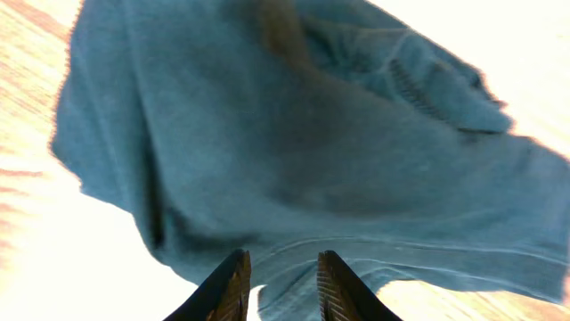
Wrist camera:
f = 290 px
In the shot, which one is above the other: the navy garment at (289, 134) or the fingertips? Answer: the navy garment at (289, 134)
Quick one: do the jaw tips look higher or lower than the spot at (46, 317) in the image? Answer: higher
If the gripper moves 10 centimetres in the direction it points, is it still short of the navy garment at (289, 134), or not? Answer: no
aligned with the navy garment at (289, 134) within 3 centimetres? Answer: yes
